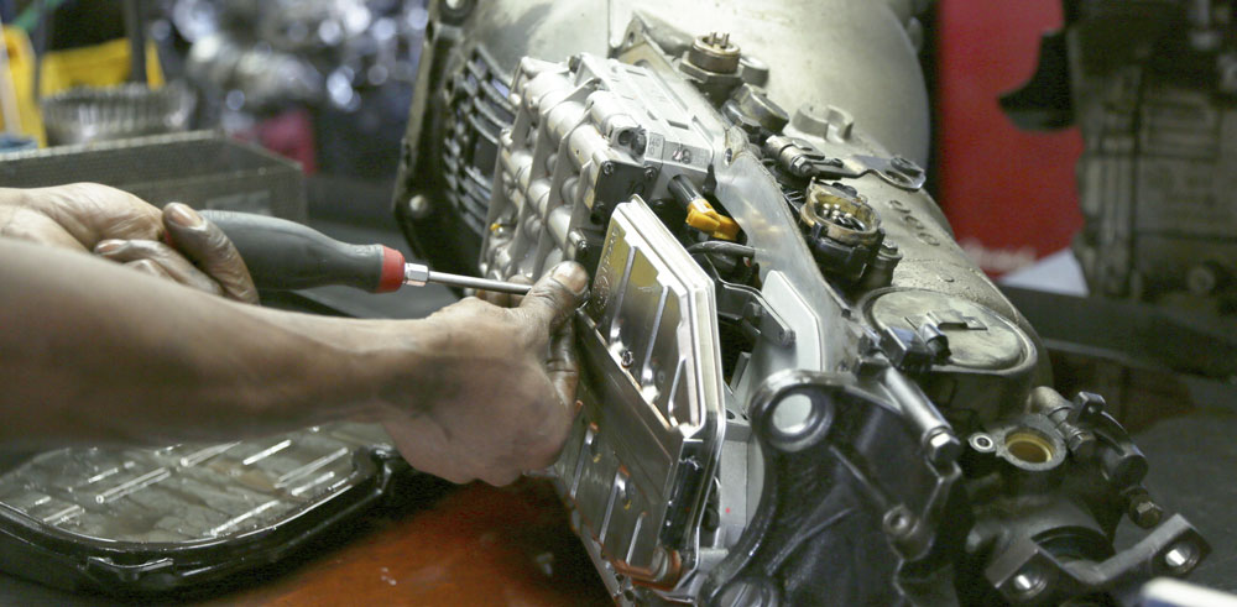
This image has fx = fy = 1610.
The true length of the blurred machine part at (115, 113), not its pixel size, is sixteen centimetres.
From the viewpoint of this photo, the blurred machine part at (115, 113) is one hundred sixty-nine centimetres away.
